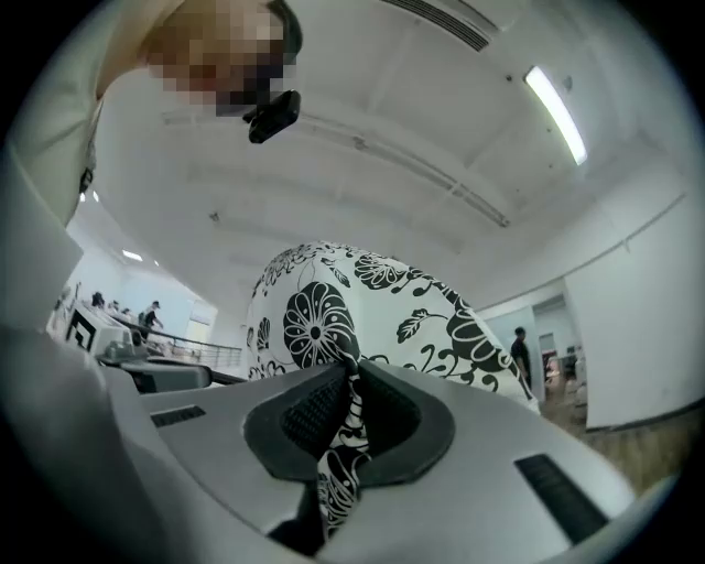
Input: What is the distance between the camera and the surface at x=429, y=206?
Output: Roughly 2.65 meters
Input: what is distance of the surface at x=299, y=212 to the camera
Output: Roughly 3.05 meters
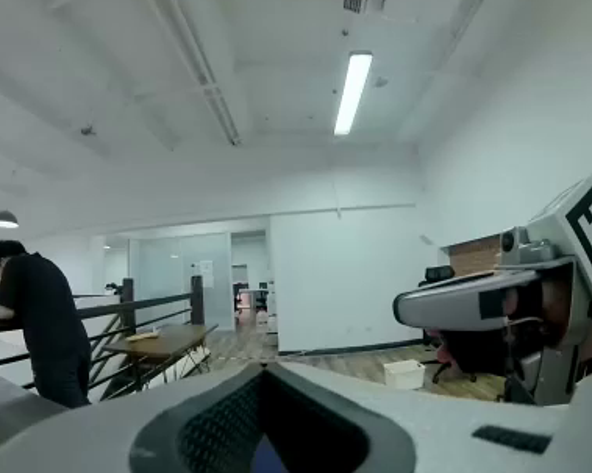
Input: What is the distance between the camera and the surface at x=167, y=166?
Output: Roughly 3.86 meters
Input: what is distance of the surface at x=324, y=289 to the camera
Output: Roughly 3.63 meters
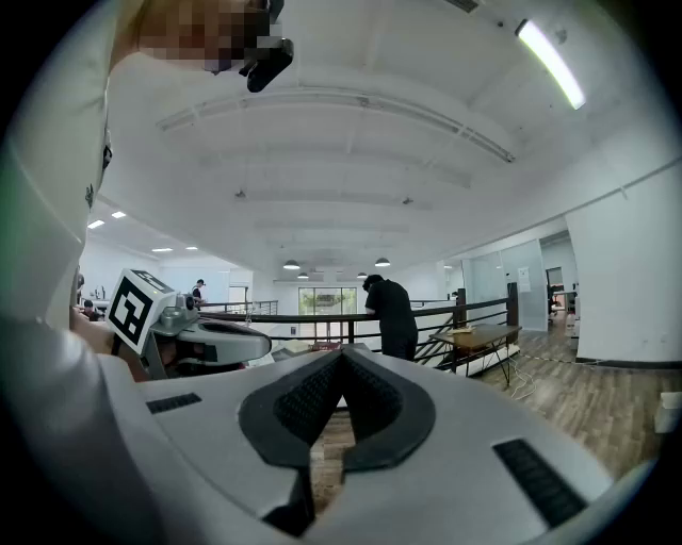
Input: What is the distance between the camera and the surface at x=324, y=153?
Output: Roughly 2.60 meters
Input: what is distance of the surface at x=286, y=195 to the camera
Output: Roughly 3.70 meters
